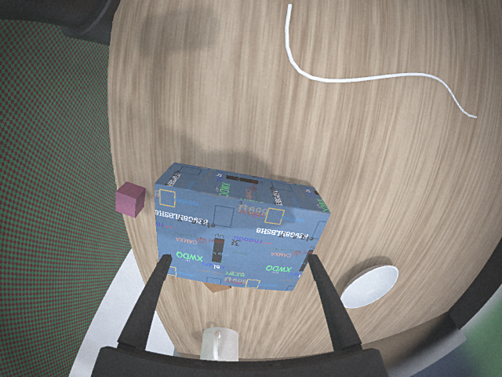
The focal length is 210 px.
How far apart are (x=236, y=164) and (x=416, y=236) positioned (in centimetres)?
34.4

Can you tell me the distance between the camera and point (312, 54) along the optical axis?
17.4cm

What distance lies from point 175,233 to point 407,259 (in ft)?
1.35

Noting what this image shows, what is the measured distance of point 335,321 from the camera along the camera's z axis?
3.65 inches

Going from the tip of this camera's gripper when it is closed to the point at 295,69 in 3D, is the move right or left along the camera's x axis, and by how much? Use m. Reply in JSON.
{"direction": "right", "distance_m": 0.053}

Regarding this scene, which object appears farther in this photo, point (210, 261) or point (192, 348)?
point (192, 348)

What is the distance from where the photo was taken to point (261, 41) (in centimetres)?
16.8

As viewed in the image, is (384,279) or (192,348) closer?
(384,279)

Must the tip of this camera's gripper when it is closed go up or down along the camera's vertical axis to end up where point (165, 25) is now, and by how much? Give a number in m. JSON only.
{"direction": "up", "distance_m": 0.220}

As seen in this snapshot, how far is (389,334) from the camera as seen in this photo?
20.03 inches

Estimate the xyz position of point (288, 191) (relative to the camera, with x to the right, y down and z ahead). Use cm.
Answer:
(3.8, 0.4, 20.9)

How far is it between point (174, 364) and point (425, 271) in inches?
21.30

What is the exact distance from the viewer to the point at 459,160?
22.4 centimetres

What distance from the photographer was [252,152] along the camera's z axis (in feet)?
0.72

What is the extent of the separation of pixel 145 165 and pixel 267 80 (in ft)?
0.54

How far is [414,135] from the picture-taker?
0.687 feet

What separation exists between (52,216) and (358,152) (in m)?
0.69

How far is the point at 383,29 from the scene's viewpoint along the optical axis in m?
0.15

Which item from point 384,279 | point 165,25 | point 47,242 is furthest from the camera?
point 47,242

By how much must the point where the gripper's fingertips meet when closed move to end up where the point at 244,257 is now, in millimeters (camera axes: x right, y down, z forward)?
(3, 19, 57)

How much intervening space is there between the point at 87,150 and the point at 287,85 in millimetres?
663

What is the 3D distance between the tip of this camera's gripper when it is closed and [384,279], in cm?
33.9

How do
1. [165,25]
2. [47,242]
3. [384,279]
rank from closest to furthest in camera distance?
[165,25] < [384,279] < [47,242]

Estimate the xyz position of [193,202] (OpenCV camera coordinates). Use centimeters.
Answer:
(-5.0, 1.2, 17.6)

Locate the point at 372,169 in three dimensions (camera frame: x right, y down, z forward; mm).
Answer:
(152, -24, 230)

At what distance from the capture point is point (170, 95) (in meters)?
0.19
